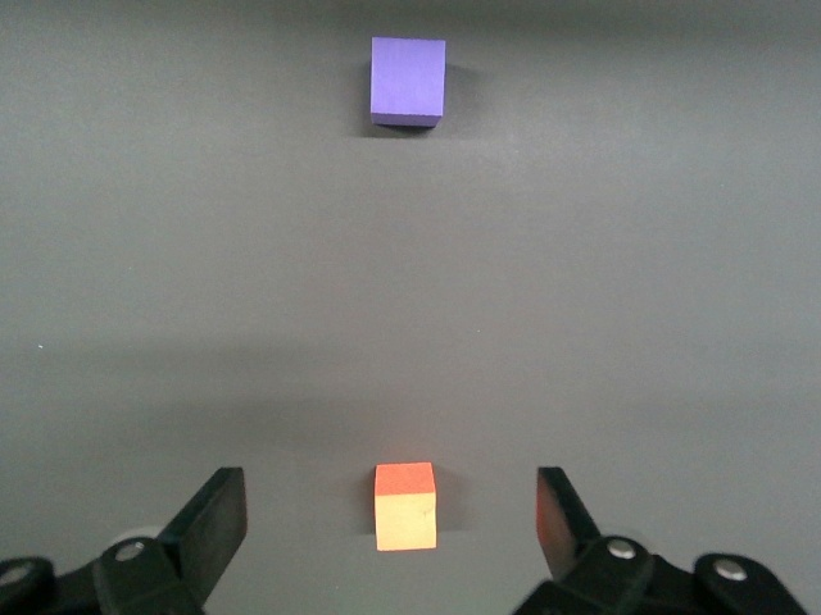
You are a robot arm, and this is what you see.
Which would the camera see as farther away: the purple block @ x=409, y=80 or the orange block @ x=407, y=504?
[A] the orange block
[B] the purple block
[A]
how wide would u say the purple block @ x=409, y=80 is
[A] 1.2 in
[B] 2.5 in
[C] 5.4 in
[B]
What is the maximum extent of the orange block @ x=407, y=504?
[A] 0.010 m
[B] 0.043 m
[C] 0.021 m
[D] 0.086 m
[D]
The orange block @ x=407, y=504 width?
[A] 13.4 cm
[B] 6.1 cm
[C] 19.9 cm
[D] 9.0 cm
[B]
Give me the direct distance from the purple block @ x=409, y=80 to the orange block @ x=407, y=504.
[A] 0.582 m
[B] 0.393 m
[B]
